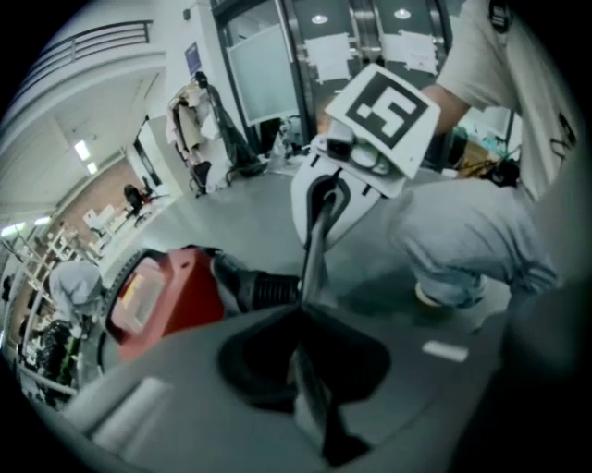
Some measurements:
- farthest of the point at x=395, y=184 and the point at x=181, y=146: The point at x=181, y=146.
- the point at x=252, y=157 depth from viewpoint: 5.2 ft.
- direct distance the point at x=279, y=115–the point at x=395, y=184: 6.6 ft.
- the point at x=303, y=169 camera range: 0.5 ft.
